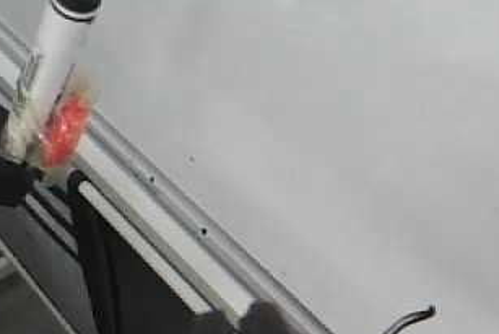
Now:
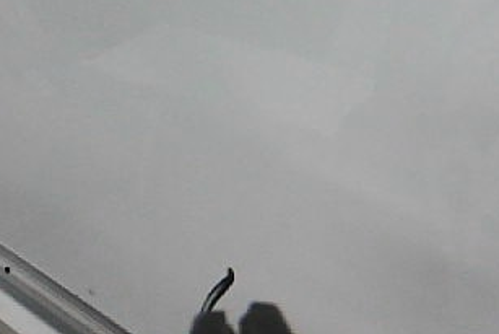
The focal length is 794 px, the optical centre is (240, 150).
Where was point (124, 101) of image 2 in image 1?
[353, 144]
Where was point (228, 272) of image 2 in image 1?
[428, 308]
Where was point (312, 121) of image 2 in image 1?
out of view
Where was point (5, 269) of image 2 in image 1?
[202, 230]
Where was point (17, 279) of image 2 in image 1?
[211, 240]
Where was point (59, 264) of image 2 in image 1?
[255, 243]
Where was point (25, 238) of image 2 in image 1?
[226, 213]
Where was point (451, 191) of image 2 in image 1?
out of view
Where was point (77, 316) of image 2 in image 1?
[265, 288]
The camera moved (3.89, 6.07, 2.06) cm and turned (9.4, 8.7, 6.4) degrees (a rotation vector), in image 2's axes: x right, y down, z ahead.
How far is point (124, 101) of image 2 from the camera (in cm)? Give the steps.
In image 1: (353, 144)
Lens distortion: small
Without the rotation = (353, 144) rotated by (-9.4, -8.7, -6.4) degrees = (238, 269)
Parallax in y = 269 − 101 = 168 px
Pixels from centre = 269 − 150 = 119 px
Depth = (focal length × move down − pixels from centre × move ahead) / parallax = (794 × 6.07 − 119 × 2.06) / 168 = (4819.58 − 245.14) / 168 = 4574.44 / 168 = 27.2 cm
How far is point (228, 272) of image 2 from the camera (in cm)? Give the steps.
In image 1: (428, 308)
Lens distortion: small
Without the rotation = (428, 308) rotated by (-9.4, -8.7, -6.4) degrees = (334, 427)
Parallax in y = 427 − 272 = 155 px
Pixels from centre = 427 − 150 = 277 px
Depth = (focal length × move down − pixels from centre × move ahead) / parallax = (794 × 6.07 − 277 × 2.06) / 155 = (4819.58 − 570.62) / 155 = 4248.96 / 155 = 27.4 cm
